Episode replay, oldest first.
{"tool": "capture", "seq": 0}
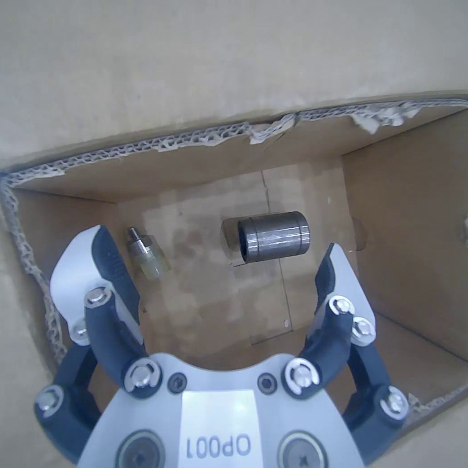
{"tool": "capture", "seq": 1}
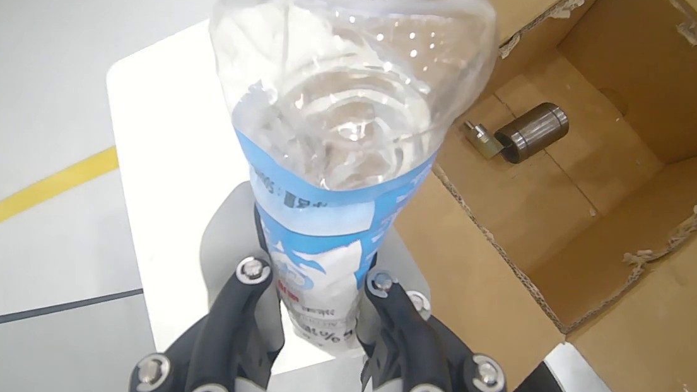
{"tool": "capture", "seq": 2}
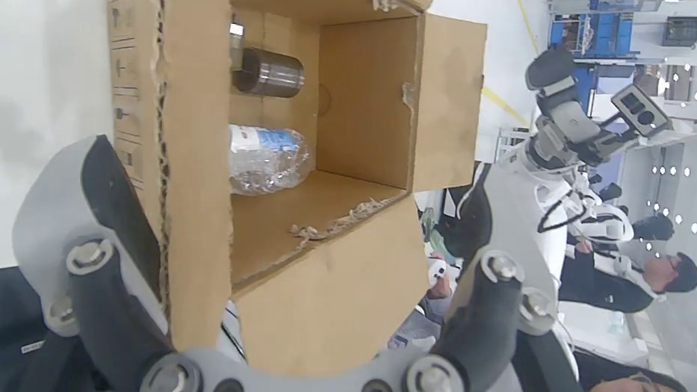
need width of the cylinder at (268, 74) 4.9 cm wide.
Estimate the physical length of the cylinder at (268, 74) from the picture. Probably 8.1 cm.
